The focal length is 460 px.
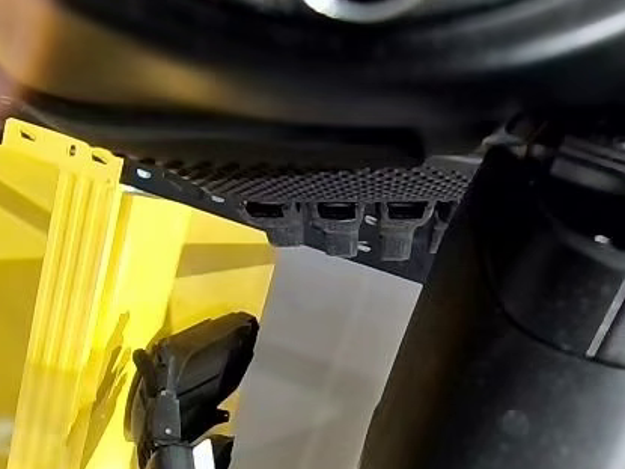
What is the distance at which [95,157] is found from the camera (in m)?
0.371

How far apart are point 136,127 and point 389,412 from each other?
0.054m

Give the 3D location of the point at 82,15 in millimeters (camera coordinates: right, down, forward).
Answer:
(-22, -21, 51)

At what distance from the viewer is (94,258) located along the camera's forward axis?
0.370 m

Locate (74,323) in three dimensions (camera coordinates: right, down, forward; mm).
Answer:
(-179, 70, 374)

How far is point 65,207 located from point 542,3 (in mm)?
391

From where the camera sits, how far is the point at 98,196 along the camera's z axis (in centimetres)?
37.0

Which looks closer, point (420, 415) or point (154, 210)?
point (420, 415)

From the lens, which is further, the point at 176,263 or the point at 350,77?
the point at 176,263

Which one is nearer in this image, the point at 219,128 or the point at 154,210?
the point at 219,128

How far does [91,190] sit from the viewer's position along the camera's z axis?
0.372 meters

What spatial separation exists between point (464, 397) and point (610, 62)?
0.134 ft

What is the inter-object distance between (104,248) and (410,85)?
36.1cm

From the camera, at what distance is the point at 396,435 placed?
67mm

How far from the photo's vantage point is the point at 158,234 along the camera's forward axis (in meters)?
0.424

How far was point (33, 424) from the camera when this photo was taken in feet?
1.256

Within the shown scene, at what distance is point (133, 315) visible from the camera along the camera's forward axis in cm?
42.0

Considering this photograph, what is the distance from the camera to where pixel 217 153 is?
0.066m

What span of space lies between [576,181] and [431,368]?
1.19 inches

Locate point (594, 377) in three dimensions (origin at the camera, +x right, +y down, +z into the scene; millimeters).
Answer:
(33, 17, 47)
